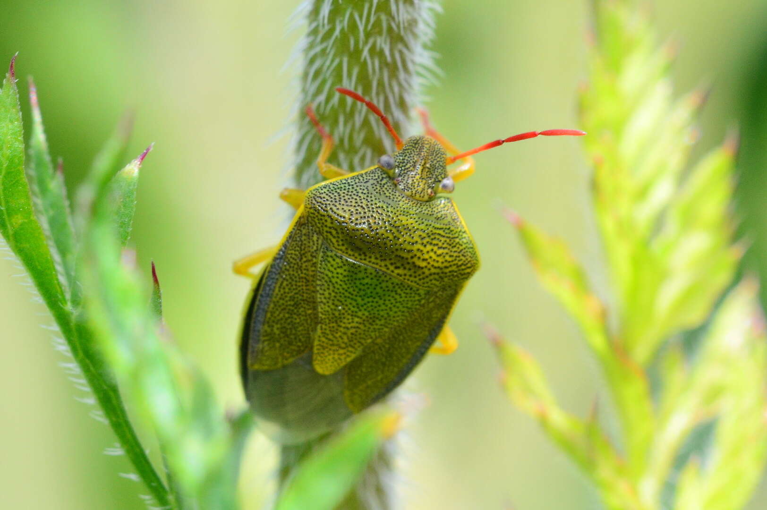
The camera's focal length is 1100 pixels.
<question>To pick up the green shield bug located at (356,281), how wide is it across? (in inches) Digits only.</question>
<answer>0.3</answer>
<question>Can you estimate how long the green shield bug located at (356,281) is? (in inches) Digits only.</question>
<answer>0.5</answer>
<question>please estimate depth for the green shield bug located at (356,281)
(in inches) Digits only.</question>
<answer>1.4</answer>
